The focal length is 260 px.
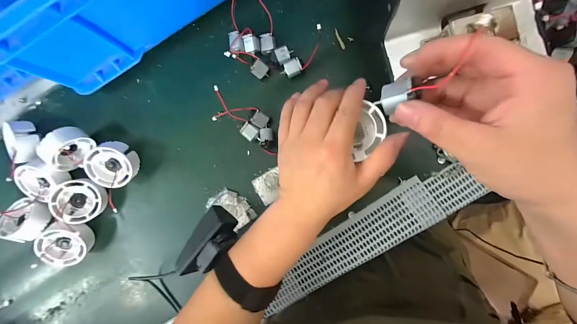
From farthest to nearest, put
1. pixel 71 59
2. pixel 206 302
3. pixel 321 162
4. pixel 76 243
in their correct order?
pixel 76 243, pixel 71 59, pixel 206 302, pixel 321 162

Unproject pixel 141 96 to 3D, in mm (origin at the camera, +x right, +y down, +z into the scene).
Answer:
(-201, -90, 354)

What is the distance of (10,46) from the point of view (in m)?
0.248

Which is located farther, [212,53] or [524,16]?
[212,53]

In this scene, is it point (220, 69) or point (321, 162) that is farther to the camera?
point (220, 69)

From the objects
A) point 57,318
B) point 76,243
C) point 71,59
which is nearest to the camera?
point 71,59

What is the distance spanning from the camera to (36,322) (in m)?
0.369

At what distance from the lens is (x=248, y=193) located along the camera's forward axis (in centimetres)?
33.2

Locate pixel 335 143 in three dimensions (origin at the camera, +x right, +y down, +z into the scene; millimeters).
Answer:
(36, -14, 203)

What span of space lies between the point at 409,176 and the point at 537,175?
6.38 inches

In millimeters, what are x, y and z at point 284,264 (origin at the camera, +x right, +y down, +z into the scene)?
(-4, 93, 236)

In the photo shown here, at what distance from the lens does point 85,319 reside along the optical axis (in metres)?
0.352

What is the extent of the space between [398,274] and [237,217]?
212mm

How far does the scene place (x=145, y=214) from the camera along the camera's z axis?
35.3cm

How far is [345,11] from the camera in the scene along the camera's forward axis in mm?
314

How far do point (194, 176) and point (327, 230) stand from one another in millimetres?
186

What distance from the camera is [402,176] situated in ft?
0.982

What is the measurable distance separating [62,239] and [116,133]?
154 millimetres

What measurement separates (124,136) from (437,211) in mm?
403

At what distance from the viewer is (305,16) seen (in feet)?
1.071

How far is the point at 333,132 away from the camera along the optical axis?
207mm

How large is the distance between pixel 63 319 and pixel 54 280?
55 mm
